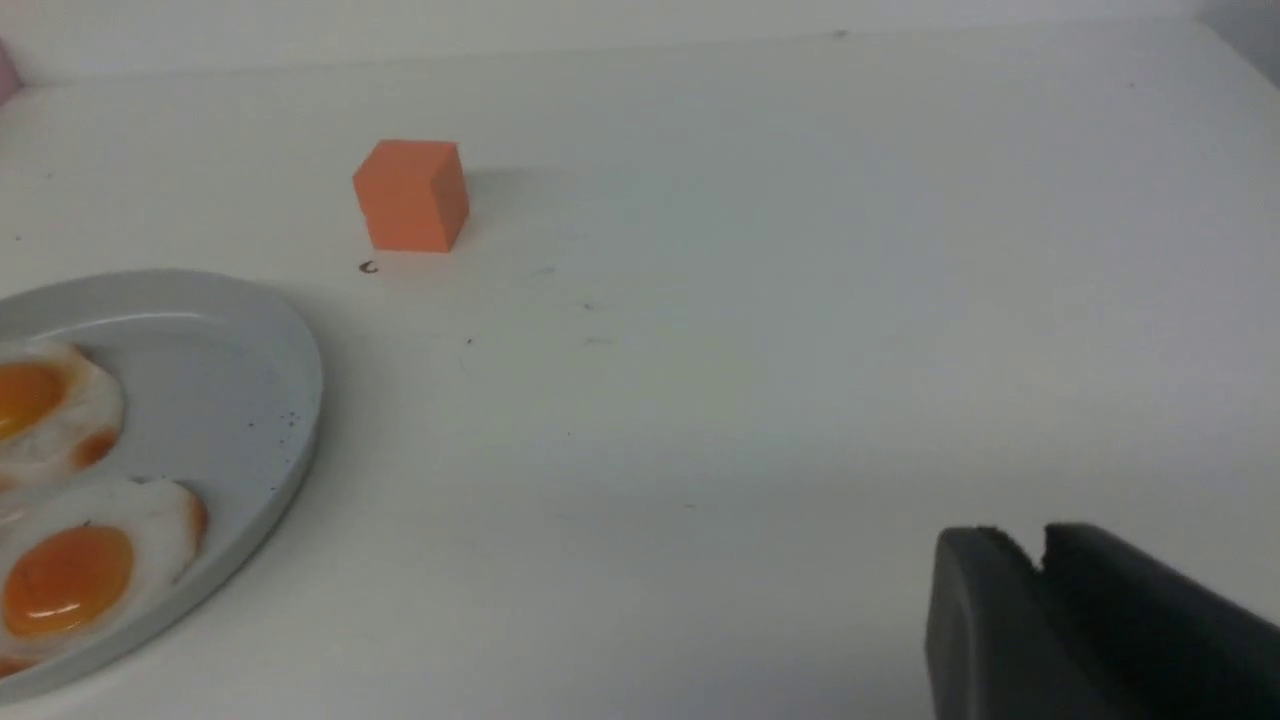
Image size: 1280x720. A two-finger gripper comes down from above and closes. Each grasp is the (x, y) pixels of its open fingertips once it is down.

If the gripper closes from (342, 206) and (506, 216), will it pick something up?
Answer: Yes

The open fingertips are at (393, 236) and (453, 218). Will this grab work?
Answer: No

